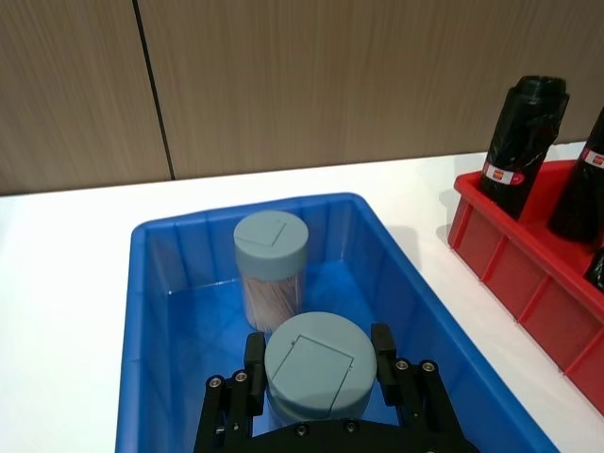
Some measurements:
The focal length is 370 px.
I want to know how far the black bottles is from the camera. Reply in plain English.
I'd say 0.272 meters.

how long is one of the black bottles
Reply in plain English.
It measures roughly 0.103 meters.

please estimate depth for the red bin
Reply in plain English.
The depth is 0.281 meters.

